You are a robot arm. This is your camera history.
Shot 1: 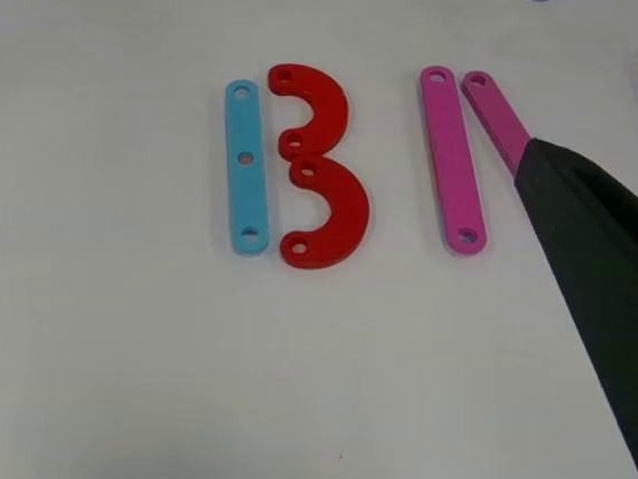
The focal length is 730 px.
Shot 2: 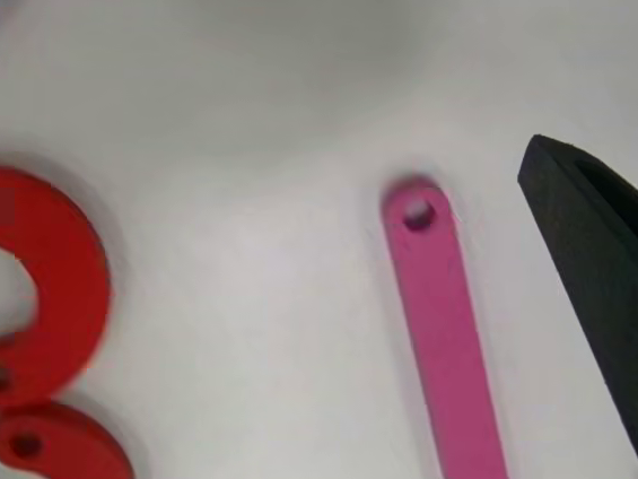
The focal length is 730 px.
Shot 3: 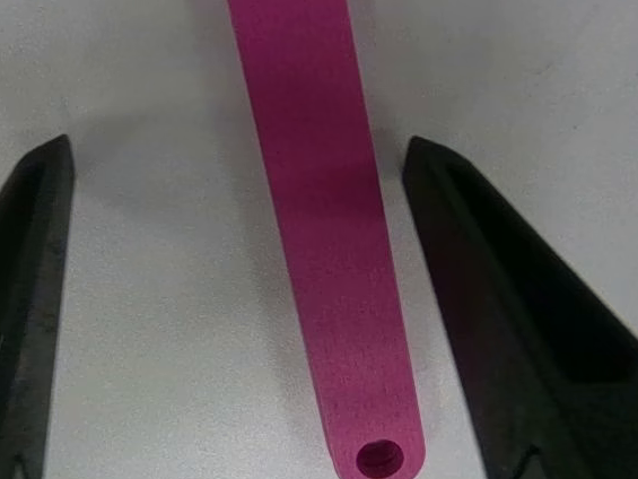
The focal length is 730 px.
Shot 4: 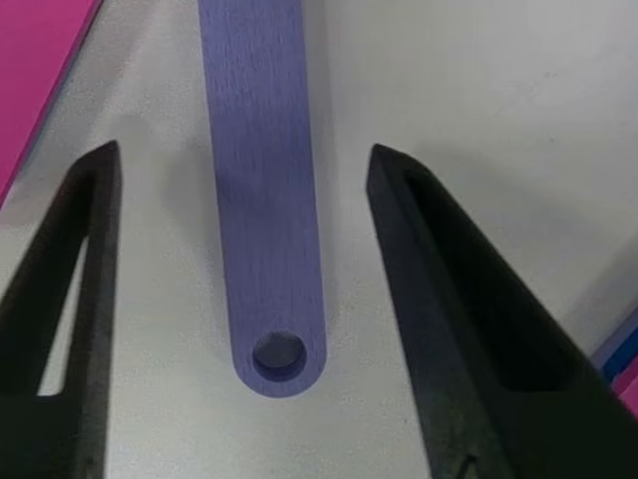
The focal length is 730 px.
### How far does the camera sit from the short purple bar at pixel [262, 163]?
5.1 in

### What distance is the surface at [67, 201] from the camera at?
4.0 in

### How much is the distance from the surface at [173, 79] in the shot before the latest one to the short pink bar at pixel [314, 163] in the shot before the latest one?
1.1 in

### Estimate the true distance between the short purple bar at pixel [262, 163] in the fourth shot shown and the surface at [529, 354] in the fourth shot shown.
2.3 in

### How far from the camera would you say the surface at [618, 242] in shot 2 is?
4.0 in

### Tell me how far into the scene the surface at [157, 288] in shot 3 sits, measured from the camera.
5.1 in

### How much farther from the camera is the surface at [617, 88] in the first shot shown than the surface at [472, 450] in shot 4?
14.4 in

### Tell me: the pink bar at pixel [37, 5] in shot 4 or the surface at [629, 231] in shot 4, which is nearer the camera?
The pink bar at pixel [37, 5] in shot 4

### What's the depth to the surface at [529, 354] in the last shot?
3.5 in

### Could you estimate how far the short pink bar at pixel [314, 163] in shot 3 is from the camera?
4.8 in

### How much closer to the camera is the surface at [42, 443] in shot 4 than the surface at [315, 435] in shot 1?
10.4 in

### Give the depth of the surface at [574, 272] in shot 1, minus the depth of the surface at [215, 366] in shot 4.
-1.1 in

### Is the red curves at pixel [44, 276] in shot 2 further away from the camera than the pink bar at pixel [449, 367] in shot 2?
No

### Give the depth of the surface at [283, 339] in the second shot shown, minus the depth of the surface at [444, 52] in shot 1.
-9.6 in

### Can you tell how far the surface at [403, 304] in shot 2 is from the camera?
8.2 in

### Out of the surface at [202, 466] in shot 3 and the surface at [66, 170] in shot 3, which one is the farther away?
The surface at [202, 466] in shot 3

